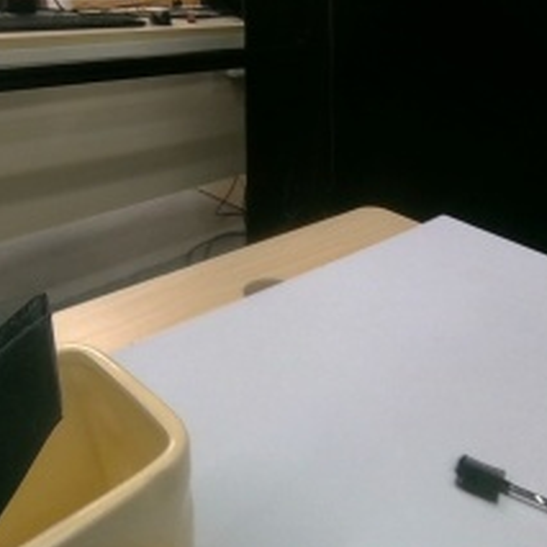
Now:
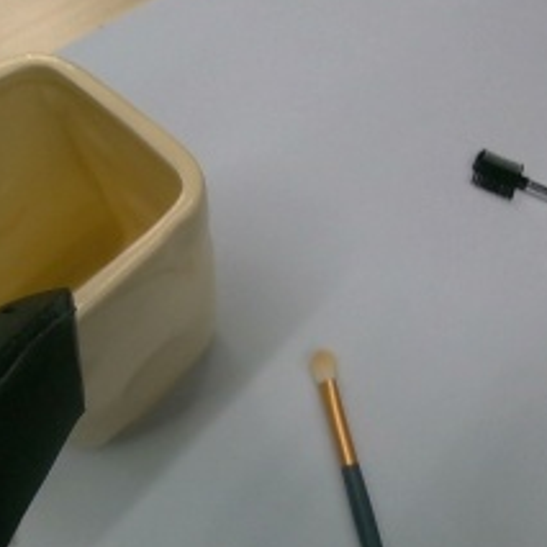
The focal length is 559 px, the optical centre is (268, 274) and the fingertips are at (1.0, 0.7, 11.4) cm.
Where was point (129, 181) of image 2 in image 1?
[126, 450]
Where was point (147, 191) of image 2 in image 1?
[139, 456]
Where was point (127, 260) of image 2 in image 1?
[106, 504]
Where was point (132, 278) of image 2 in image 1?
[104, 525]
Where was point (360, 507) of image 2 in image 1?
out of view
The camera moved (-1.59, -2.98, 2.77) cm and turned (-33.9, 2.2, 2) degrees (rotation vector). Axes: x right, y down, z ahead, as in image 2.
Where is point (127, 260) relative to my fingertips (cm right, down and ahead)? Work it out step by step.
In image 1: (106, 504)
Lens distortion: small
With the camera's turn undone = (106, 504) rotated by (33.9, -2.2, -2) degrees = (94, 166)
Parallax in y = 166 - 260 = -94 px
Pixels from centre = 166 - 274 = -108 px
Depth = (focal length · move down - pixels from centre · move ahead) / parallax = (559 · (-2.98) - (-108) · 2.77) / (-94) = (-1665.82 - (-299.16)) / (-94) = -1366.66 / (-94) = 14.5 cm
Right of the camera = (x - centre x) · depth / focal length = (127 - 268) · 14.5 / 559 = -3.7 cm
Down from the camera = (y - centre y) · depth / focal length = (260 - 274) · 14.5 / 559 = -0.4 cm
Offset = (right, down, depth) - fingertips = (-3.7, -0.4, 14.5) - (1.0, 0.7, 11.4) = (-4.7, -1.1, 3.1) cm
Would the fingertips close on that exact spot? no
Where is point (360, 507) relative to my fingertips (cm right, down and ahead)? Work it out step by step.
In image 1: out of view, so can't triangulate
Estimated depth ≈ 21.5 cm
Right of the camera = (x - centre x) · depth / focal length = (360 - 268) · 21.5 / 559 = 3.5 cm
Down from the camera = (y - centre y) · depth / focal length = (507 - 274) · 21.5 / 559 = 9.0 cm
Offset = (right, down, depth) - fingertips = (3.5, 9.0, 21.5) - (1.0, 0.7, 11.4) = (2.5, 8.3, 10.1) cm
Would the fingertips close on that exact spot? no
